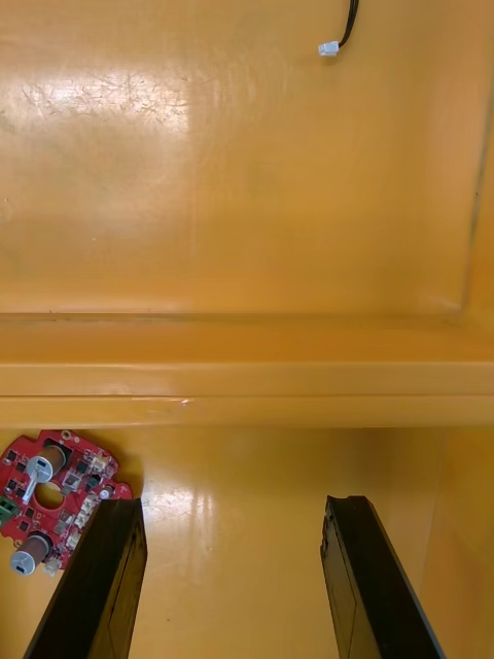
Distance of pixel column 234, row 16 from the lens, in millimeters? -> 191 mm
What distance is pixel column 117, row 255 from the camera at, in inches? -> 8.6 in
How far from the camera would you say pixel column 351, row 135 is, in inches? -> 8.1 in
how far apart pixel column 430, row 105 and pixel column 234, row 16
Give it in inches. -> 4.2 in
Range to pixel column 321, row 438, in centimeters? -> 24.7 cm
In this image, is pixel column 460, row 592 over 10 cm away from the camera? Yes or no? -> Yes
